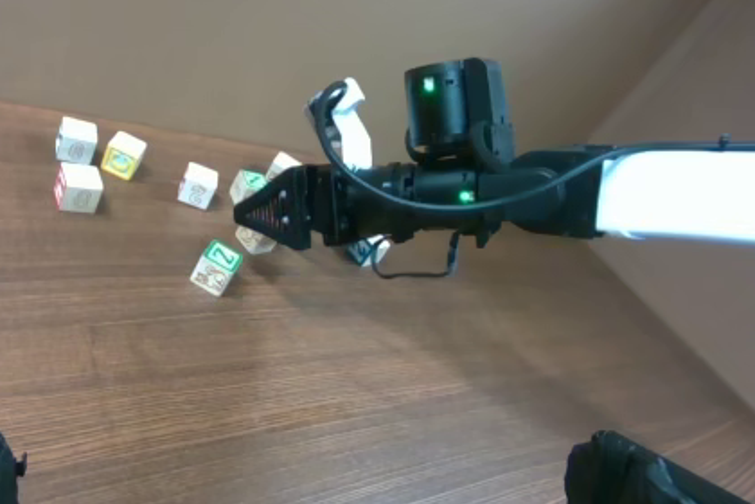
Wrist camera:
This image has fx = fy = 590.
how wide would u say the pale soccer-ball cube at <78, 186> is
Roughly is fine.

4 centimetres

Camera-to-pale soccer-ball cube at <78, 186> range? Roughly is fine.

47 centimetres

